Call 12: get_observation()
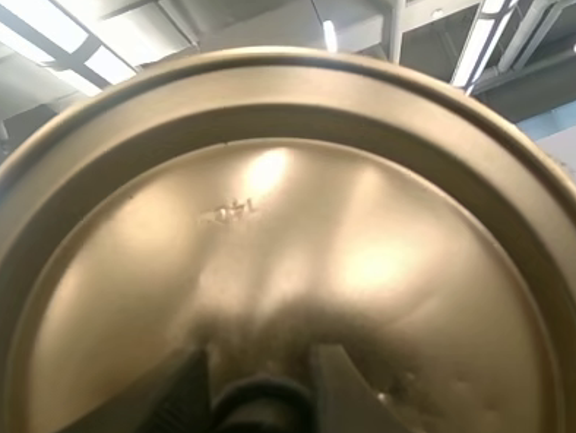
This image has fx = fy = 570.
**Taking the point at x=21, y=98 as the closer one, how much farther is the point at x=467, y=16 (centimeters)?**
Around 213 centimetres deeper.

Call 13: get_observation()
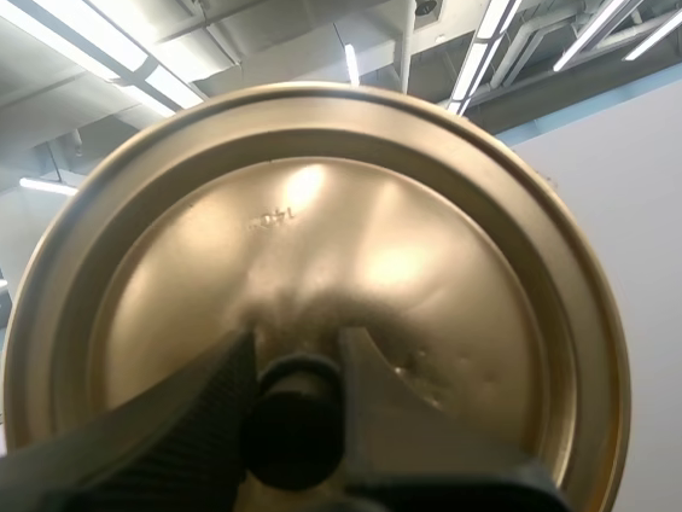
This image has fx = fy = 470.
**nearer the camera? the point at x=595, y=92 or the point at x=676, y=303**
The point at x=676, y=303 sits closer.

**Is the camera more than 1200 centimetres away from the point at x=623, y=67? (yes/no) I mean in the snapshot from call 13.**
No

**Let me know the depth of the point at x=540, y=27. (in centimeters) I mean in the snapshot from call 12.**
Estimated at 491 centimetres.

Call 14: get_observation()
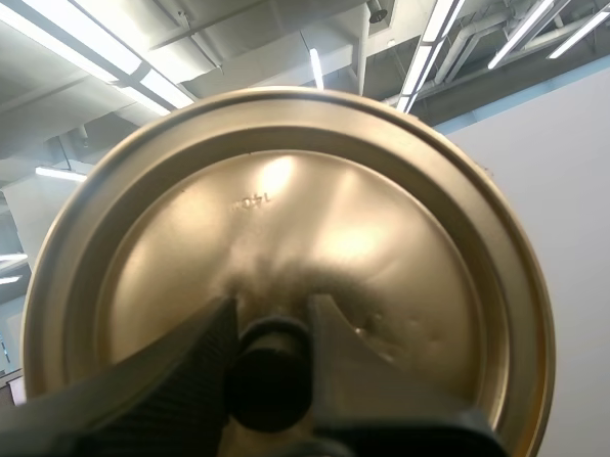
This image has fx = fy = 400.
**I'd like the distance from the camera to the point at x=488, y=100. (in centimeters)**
That's 540 centimetres.

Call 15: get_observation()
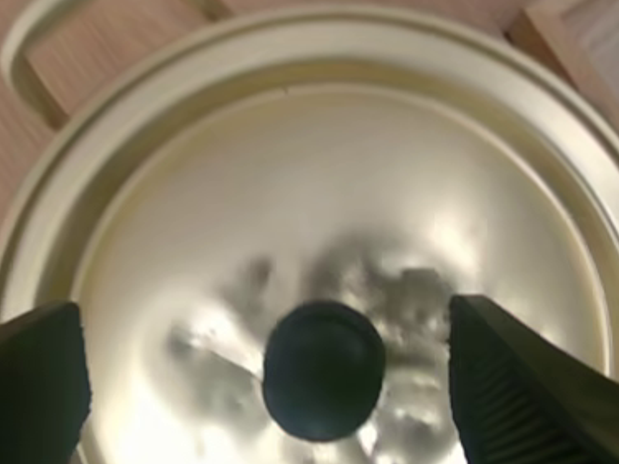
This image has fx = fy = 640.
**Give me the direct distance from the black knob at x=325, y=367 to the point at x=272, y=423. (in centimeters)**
I get 3 centimetres.

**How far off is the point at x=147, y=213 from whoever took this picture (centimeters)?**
Around 16 centimetres.

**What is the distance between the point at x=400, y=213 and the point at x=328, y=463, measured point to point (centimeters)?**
approx 6 centimetres

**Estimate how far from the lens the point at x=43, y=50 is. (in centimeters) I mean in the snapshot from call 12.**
It's about 213 centimetres away.

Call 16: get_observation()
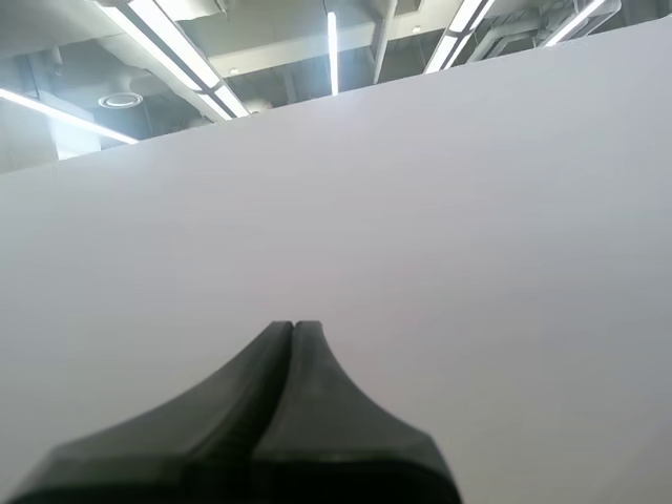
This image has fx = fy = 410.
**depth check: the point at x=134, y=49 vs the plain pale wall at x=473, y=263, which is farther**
The point at x=134, y=49 is further away.

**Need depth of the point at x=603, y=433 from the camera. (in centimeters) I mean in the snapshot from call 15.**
It's about 6 centimetres away.

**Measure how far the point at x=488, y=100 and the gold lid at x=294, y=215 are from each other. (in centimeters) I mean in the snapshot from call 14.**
roughly 611 centimetres

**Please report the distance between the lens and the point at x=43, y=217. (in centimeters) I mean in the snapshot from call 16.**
Approximately 47 centimetres.

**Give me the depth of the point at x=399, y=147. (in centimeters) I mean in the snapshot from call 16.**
45 centimetres or so.

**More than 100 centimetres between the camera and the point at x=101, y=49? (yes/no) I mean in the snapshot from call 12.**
Yes

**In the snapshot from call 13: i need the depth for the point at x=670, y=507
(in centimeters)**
Looks like 51 centimetres.

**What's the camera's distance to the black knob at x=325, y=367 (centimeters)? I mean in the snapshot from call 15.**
Maybe 13 centimetres.

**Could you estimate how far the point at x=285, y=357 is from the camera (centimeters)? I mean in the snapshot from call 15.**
About 13 centimetres from the camera.

